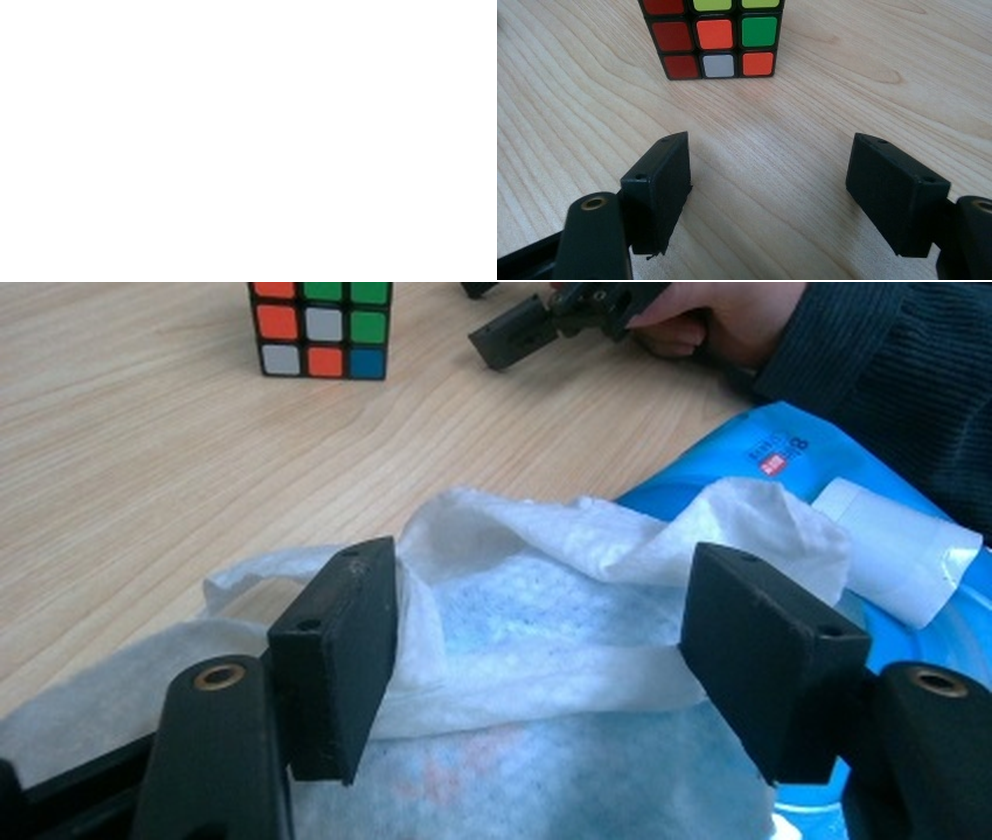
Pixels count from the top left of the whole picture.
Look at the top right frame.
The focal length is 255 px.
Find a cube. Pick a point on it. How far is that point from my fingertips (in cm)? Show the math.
Where the fingertips would meet: pixel (764, 154), depth ≈ 11.2 cm
Cube: pixel (716, 37), depth ≈ 10.9 cm
Forward = object depth - fingertip depth = 10.9 - 11.2 = -0.3 cm
Right of the fingertips ≈ -2.1 cm
Down from the fingertips ≈ -5.0 cm
Distance = √(forward² + right² + down²) = √((-0.3)² + (-2.1)² + (-5.0)²) = 5.4 cm
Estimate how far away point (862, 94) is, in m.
0.128
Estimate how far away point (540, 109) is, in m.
0.124
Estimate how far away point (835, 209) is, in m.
0.099
